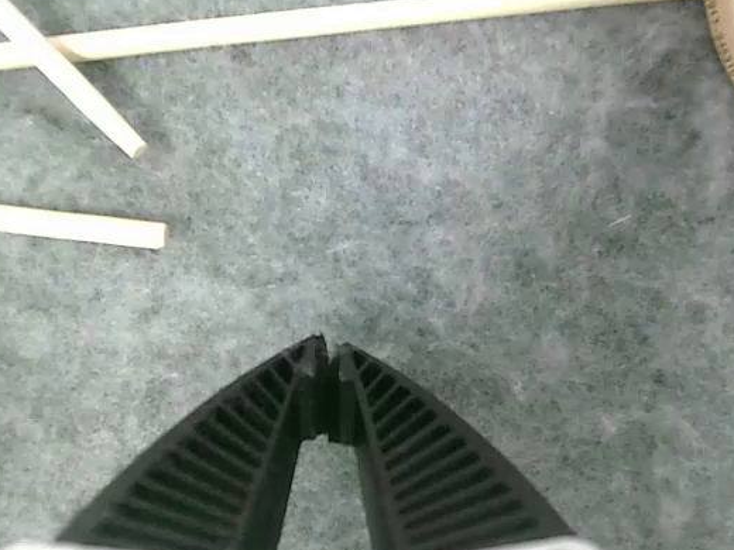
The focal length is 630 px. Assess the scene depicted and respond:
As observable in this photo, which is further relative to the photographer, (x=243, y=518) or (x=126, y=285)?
(x=126, y=285)

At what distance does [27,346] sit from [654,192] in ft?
0.45

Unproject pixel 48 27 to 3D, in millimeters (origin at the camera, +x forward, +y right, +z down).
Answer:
(139, -69, -54)

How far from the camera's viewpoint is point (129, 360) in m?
0.14

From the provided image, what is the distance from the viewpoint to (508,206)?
0.14 metres

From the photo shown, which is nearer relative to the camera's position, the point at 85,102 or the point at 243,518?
the point at 243,518

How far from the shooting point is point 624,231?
0.456 ft

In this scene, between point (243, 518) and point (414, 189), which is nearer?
point (243, 518)

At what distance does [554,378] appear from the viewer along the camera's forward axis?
0.14m

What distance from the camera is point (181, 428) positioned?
0.10m

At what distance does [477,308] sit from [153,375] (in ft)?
0.23

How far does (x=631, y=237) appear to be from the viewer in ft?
0.46

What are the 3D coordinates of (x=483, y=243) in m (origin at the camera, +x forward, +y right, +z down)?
(0.138, 0.025, -0.007)

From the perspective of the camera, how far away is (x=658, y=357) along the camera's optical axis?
0.14 meters

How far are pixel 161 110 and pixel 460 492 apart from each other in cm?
10.1

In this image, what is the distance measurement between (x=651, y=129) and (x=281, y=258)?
87mm

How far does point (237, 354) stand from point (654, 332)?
90 mm

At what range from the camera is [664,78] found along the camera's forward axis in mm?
142

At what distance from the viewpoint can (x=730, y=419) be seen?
5.41 inches

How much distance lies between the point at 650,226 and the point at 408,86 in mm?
62

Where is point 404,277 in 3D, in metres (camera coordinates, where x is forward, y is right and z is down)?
(0.137, 0.008, 0.000)
